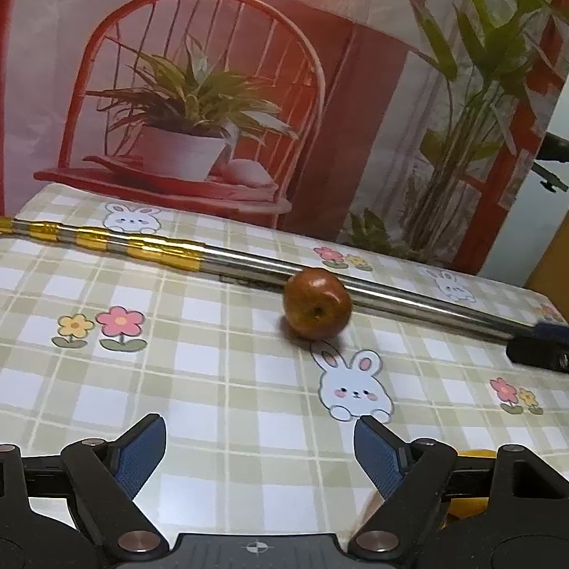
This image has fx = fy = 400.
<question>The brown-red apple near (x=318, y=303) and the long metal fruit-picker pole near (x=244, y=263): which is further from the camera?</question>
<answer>The long metal fruit-picker pole</answer>
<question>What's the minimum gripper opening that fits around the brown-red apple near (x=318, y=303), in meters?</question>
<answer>0.065 m</answer>
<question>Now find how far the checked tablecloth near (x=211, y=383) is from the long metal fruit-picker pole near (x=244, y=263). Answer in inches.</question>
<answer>6.4 in</answer>
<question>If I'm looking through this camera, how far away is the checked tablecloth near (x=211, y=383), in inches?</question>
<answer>12.7 in</answer>
